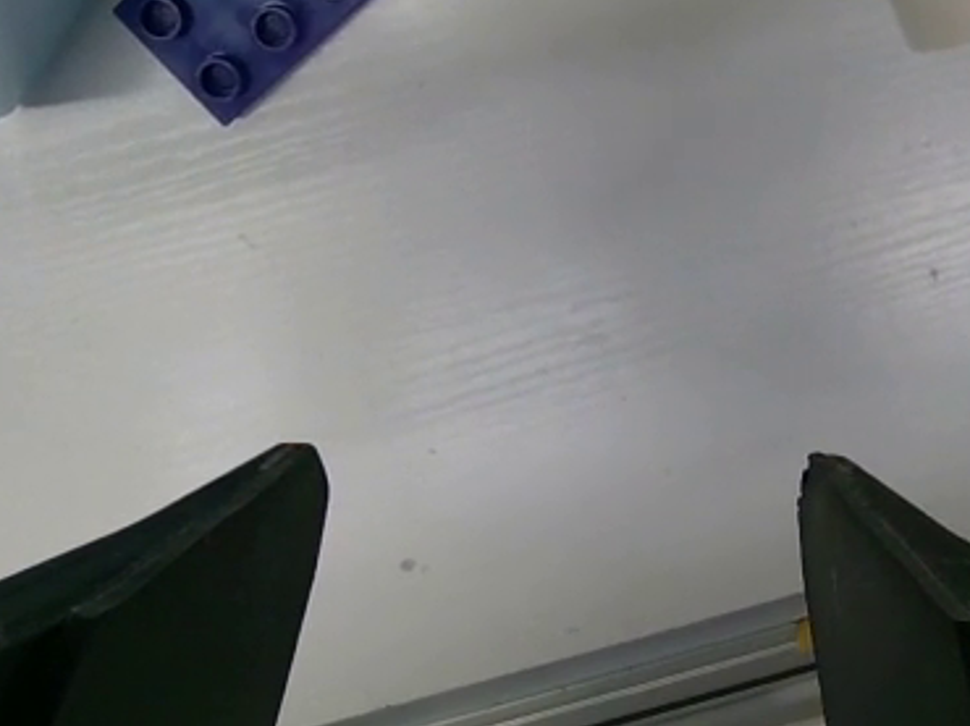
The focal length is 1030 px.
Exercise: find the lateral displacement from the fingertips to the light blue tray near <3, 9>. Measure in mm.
left by 91 millimetres

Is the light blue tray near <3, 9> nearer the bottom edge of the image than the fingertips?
no

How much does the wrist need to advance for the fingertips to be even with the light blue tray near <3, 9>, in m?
0.069 metres

